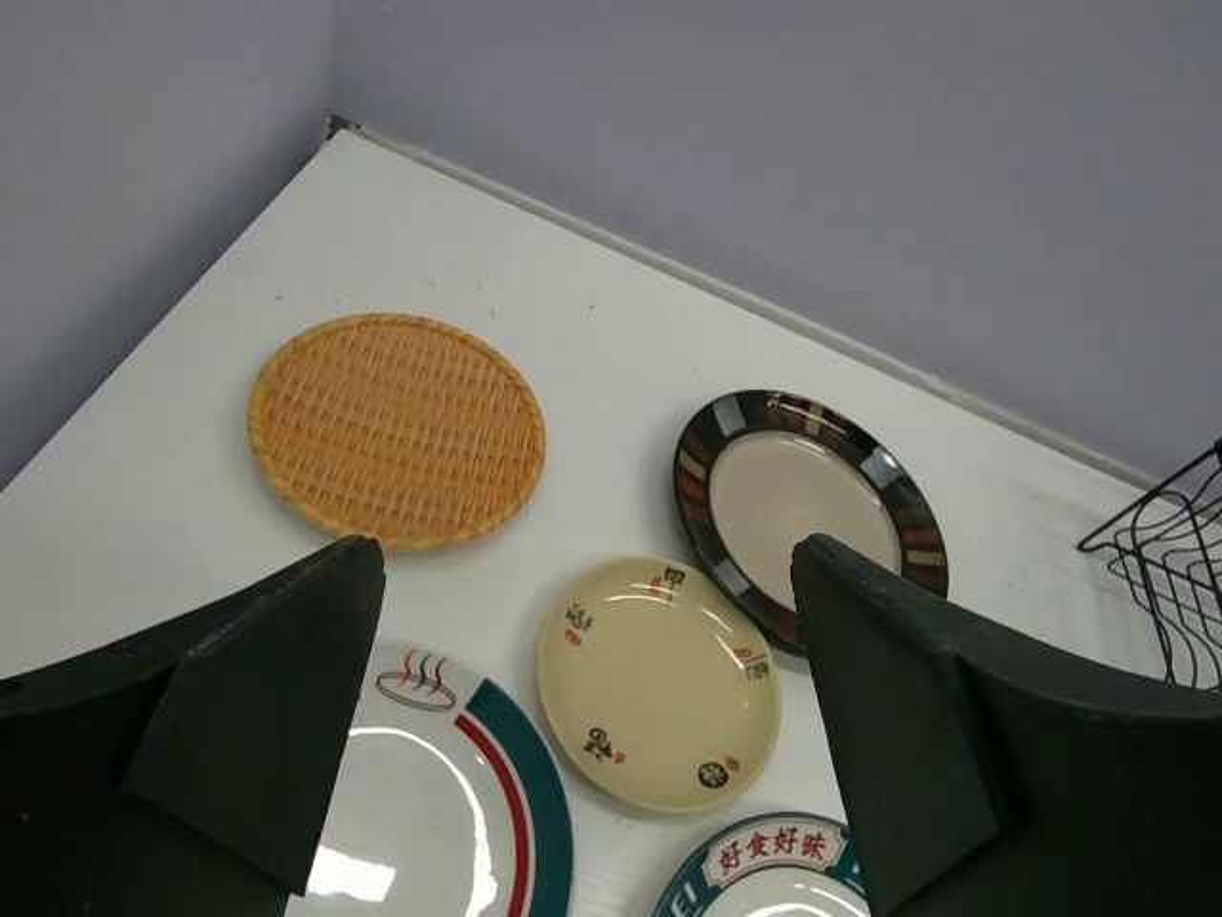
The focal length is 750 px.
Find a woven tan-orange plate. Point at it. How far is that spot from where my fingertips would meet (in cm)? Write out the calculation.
Where the fingertips would meet: at (587, 551), depth ≈ 14.9 cm
Woven tan-orange plate: at (392, 425), depth ≈ 46.5 cm
Forward = object depth - fingertip depth = 46.5 - 14.9 = 31.6 cm
Right of the fingertips ≈ -13.4 cm
Down from the fingertips ≈ -4.4 cm
Distance = sqrt(forward^2 + right^2 + down^2) = sqrt(31.6^2 + (-13.4)^2 + (-4.4)^2) = 34.6 cm
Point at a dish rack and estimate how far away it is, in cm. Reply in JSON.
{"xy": [1165, 539], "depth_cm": 70.8}
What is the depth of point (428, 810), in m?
0.354
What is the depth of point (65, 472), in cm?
38.7
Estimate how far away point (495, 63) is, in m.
0.601
